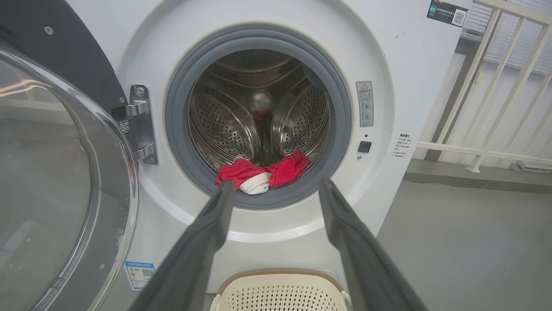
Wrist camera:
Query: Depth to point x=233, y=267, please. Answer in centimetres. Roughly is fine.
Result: 48 centimetres
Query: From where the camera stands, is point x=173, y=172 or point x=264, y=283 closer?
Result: point x=173, y=172
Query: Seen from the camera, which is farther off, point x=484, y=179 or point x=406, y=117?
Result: point x=484, y=179
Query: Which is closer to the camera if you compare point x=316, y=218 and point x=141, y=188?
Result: point x=141, y=188
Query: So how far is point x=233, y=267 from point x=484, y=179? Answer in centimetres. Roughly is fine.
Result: 166 centimetres
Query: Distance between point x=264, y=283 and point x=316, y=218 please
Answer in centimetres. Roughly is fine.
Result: 20 centimetres
